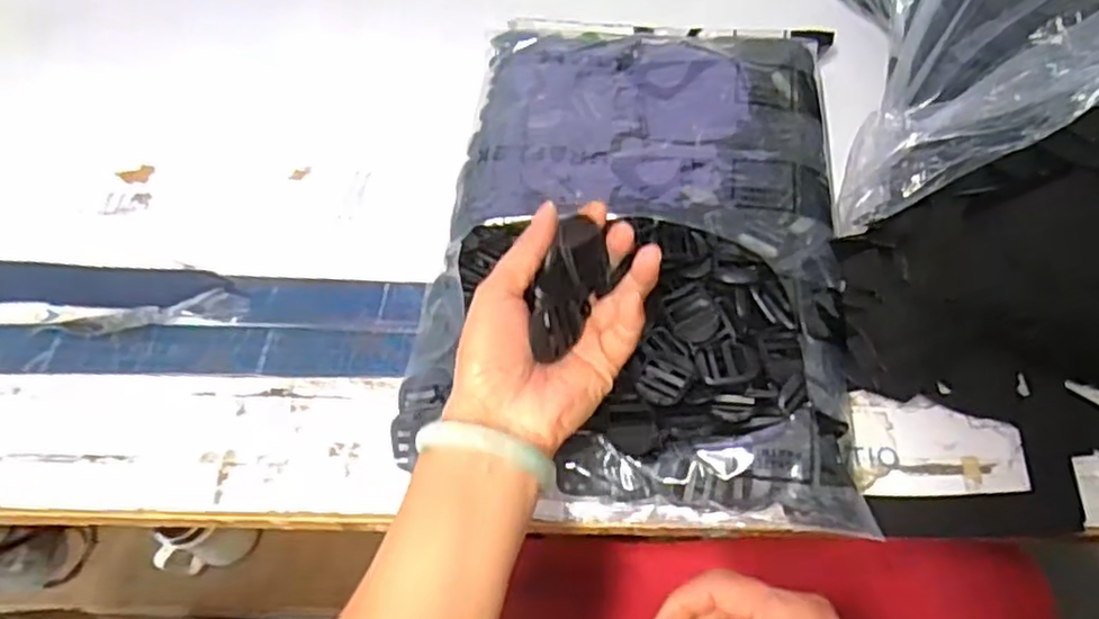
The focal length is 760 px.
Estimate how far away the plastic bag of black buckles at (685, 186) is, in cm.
51.7
